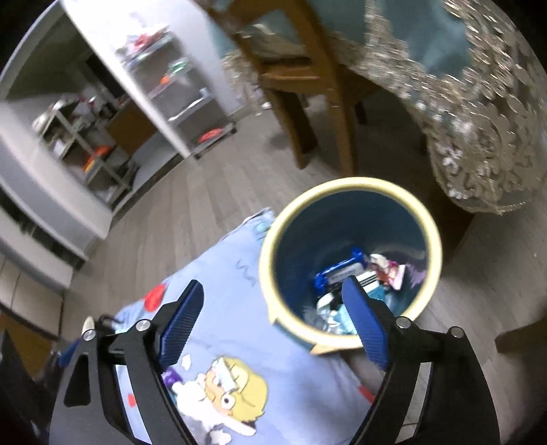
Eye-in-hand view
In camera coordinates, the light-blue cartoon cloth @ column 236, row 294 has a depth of 0.334 m.
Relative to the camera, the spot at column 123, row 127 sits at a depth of 2.334 m.
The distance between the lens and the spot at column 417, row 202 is 0.252 m.
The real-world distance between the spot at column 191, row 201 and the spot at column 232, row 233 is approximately 0.727 m.
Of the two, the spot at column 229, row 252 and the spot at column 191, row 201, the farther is the spot at column 191, row 201.
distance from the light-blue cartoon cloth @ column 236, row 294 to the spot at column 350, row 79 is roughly 0.439 m
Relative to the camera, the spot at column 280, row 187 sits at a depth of 0.802 m.
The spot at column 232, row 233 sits 0.424 m from the camera.
